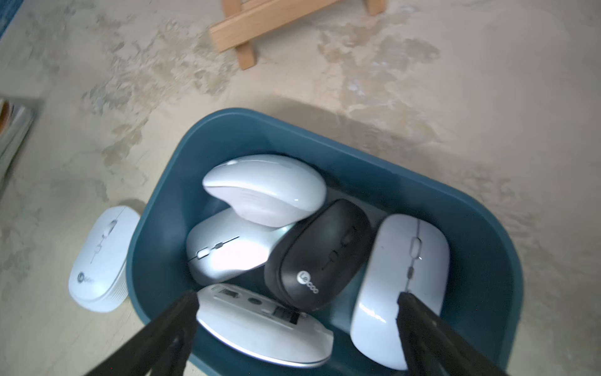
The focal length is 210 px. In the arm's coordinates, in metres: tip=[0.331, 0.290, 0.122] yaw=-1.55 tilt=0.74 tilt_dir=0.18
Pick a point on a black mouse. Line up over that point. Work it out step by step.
Black mouse: at (318, 256)
Spot straight below the gripper: (311, 282)
Gap right in the picture ≈ 0.005 m
Gap up in the picture ≈ 0.018 m
Picture right, in the arm's axes = (cos(yaw), sin(yaw)) = (cos(-1.55), sin(-1.55)) = (0.021, -1.000)
Picture up, in the arm's axes = (-sin(yaw), cos(yaw)) = (1.000, 0.021)
Move = gap right × picture right + gap up × picture up = 0.005 × (0.021, -1.000) + 0.018 × (1.000, 0.021) = (0.018, -0.005) m
Target = tip + move = (0.331, 0.290) + (0.018, -0.005) = (0.349, 0.285) m
Length of the move = √(0.018² + (-0.005)²) = 0.019 m
Lined up before moving (within 0.02 m)? 0.019 < 0.02, so yes
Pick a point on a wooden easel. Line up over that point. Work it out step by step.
Wooden easel: at (255, 16)
Spot straight below the gripper: (311, 282)
Gap right in the picture ≈ -0.047 m
Gap up in the picture ≈ 0.220 m
Picture right, in the arm's axes = (cos(yaw), sin(yaw)) = (cos(-1.55), sin(-1.55)) = (0.021, -1.000)
Picture up, in the arm's axes = (-sin(yaw), cos(yaw)) = (1.000, 0.021)
Move = gap right × picture right + gap up × picture up = -0.047 × (0.021, -1.000) + 0.220 × (1.000, 0.021) = (0.219, 0.052) m
Target = tip + move = (0.331, 0.290) + (0.219, 0.052) = (0.550, 0.342) m
Length of the move = √(0.219² + 0.052²) = 0.225 m
Lined up before moving (within 0.02 m)? 0.225 ≥ 0.02, so no
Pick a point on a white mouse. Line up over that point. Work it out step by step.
White mouse: at (272, 188)
Spot straight below the gripper: (311, 282)
Gap right in the picture ≈ -0.029 m
Gap up in the picture ≈ 0.066 m
Picture right, in the arm's axes = (cos(yaw), sin(yaw)) = (cos(-1.55), sin(-1.55)) = (0.021, -1.000)
Picture up, in the arm's axes = (-sin(yaw), cos(yaw)) = (1.000, 0.021)
Move = gap right × picture right + gap up × picture up = -0.029 × (0.021, -1.000) + 0.066 × (1.000, 0.021) = (0.065, 0.030) m
Target = tip + move = (0.331, 0.290) + (0.065, 0.030) = (0.396, 0.320) m
Length of the move = √(0.065² + 0.030²) = 0.072 m
Lined up before moving (within 0.02 m)? 0.072 ≥ 0.02, so no
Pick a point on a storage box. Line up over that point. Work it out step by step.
Storage box: at (236, 132)
Spot straight below the gripper: (311, 282)
Gap right in the picture ≈ -0.065 m
Gap up in the picture ≈ 0.116 m
Picture right, in the arm's axes = (cos(yaw), sin(yaw)) = (cos(-1.55), sin(-1.55)) = (0.021, -1.000)
Picture up, in the arm's axes = (-sin(yaw), cos(yaw)) = (1.000, 0.021)
Move = gap right × picture right + gap up × picture up = -0.065 × (0.021, -1.000) + 0.116 × (1.000, 0.021) = (0.115, 0.067) m
Target = tip + move = (0.331, 0.290) + (0.115, 0.067) = (0.446, 0.357) m
Length of the move = √(0.115² + 0.067²) = 0.133 m
Lined up before moving (within 0.02 m)? 0.133 ≥ 0.02, so no
